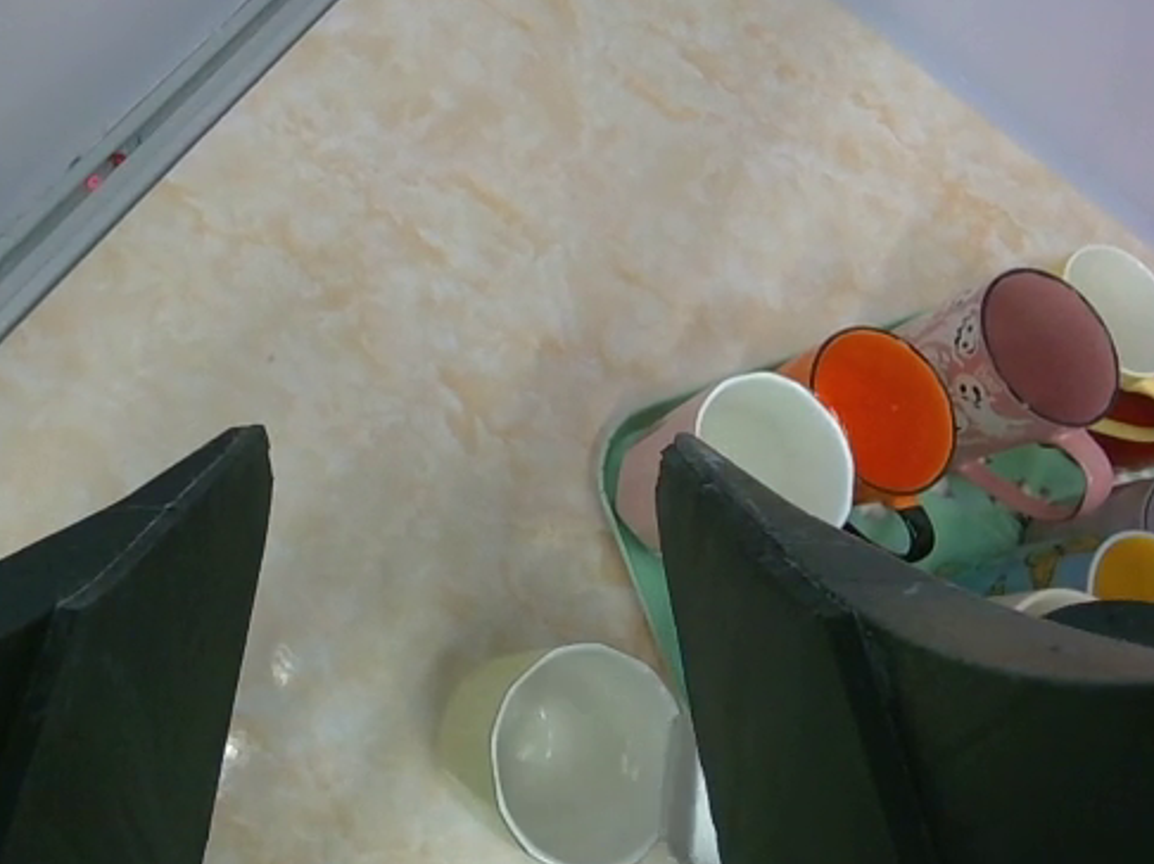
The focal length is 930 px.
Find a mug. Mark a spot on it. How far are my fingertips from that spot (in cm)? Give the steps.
Where the fingertips would meet: pixel (457, 455), depth ≈ 14.9 cm
Mug: pixel (1022, 347), depth ≈ 47.1 cm
Ahead = object depth − fingertip depth = 47.1 − 14.9 = 32.2 cm
Right of the fingertips ≈ 29.1 cm
Down from the fingertips ≈ -1.3 cm
Total distance = √(ahead² + right² + down²) = √(32.2² + 29.1² + (-1.3)²) = 43.4 cm
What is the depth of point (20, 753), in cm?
6.9
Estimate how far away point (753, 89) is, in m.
0.642
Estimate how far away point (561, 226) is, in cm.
56.2
